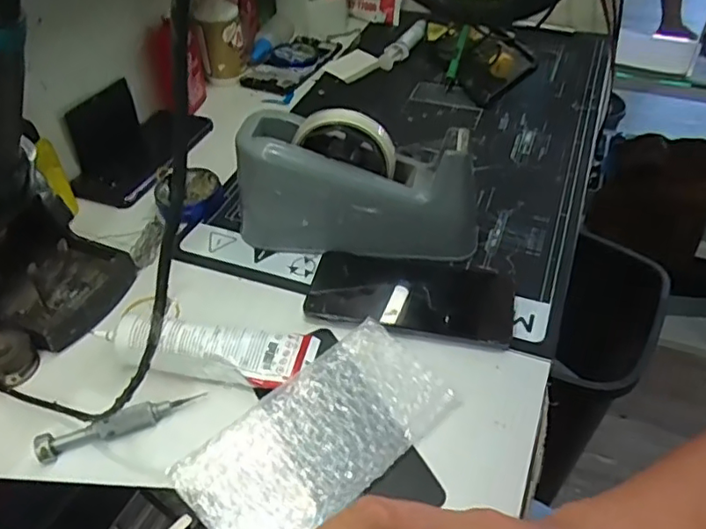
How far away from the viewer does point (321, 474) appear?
1.211 feet

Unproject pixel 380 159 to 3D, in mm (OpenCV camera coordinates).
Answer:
(22, -86, 493)

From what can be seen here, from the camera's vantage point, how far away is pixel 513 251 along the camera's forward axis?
524 millimetres

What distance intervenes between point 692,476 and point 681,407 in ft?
3.86

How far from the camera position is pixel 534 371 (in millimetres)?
435

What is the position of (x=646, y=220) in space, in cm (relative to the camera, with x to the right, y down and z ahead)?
(59.4, -9.0, 121.6)

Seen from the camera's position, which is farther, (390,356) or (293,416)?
(390,356)

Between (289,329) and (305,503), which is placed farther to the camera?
(289,329)

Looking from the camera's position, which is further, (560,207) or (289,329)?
(560,207)

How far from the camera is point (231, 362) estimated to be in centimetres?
42.1

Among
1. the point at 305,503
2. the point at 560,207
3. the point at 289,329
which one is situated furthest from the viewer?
the point at 560,207

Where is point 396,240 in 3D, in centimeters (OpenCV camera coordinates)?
(3.7, -2.1, 52.3)

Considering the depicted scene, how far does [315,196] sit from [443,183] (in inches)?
4.26

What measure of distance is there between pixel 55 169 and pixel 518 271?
41.9 cm

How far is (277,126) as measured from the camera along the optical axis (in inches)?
20.16

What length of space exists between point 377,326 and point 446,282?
10.4 cm

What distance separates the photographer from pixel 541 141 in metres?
0.65

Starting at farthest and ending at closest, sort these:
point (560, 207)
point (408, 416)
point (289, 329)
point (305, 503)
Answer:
point (560, 207) → point (289, 329) → point (408, 416) → point (305, 503)

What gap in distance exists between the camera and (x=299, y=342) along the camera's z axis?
0.44 metres

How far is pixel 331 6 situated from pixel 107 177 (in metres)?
0.42

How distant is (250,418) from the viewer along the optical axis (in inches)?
15.18

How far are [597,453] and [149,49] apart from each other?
43.11 inches

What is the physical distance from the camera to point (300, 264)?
1.705 ft
